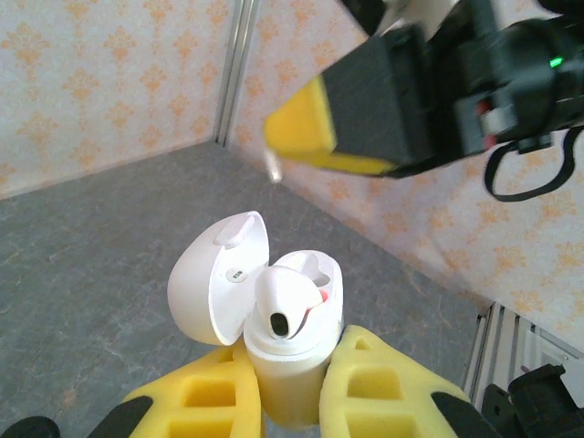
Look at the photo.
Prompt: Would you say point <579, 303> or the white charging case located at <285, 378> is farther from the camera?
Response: point <579, 303>

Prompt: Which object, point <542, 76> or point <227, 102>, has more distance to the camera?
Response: point <227, 102>

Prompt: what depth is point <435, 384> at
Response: 6.4 cm

